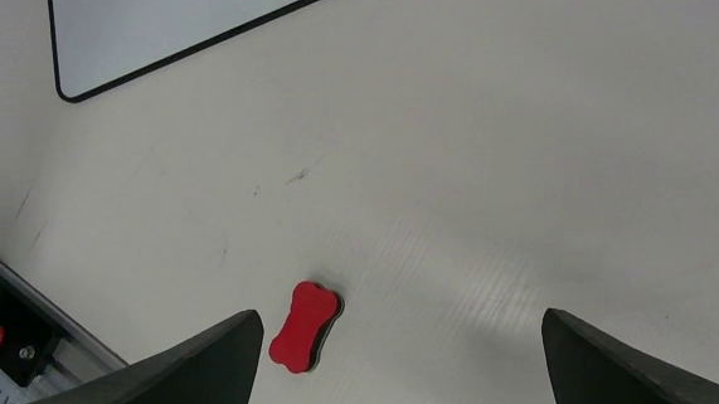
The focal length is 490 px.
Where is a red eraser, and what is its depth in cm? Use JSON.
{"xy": [317, 307], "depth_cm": 39.2}
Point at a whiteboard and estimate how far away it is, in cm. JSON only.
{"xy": [130, 15], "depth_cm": 51.1}
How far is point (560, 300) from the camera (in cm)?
35.4
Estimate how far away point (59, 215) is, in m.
0.51
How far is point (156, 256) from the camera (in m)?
0.46
